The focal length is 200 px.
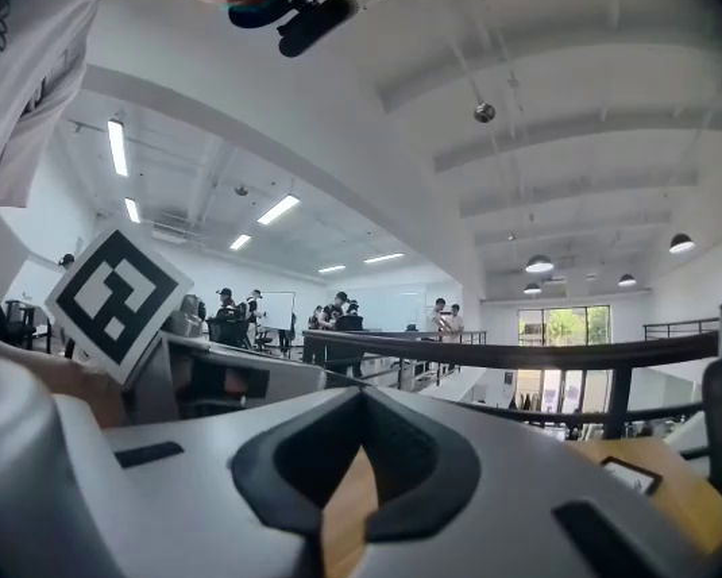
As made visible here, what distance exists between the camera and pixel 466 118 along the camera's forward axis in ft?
6.70

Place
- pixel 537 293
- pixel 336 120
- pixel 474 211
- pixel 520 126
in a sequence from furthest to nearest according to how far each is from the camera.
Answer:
1. pixel 537 293
2. pixel 474 211
3. pixel 520 126
4. pixel 336 120

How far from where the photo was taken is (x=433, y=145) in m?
2.62

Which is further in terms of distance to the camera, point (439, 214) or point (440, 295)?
point (440, 295)

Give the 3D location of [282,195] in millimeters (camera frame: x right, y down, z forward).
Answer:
(-1642, -1975, 3914)

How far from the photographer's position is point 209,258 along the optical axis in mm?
5101

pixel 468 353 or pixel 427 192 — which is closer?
pixel 468 353

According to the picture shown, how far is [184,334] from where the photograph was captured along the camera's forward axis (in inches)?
3.83

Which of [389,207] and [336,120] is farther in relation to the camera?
[389,207]

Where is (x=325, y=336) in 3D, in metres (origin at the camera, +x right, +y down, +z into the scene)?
(-0.209, 0.286, 1.188)

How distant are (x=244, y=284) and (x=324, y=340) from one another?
558.9cm

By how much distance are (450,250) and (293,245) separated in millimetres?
4522

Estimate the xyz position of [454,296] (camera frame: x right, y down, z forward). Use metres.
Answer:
(2.304, 0.182, 4.786)

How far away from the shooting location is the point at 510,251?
467.2 centimetres

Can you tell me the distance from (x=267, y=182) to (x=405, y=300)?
13.670 ft

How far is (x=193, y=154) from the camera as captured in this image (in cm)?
237.8

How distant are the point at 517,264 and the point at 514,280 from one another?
18.40 inches

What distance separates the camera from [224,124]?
0.97 meters

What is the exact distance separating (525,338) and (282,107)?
6723mm

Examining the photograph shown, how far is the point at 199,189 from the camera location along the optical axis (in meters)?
3.28

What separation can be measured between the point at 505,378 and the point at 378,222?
749.7 centimetres

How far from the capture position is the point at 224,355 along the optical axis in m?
0.11

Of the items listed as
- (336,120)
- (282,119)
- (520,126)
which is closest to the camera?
(282,119)
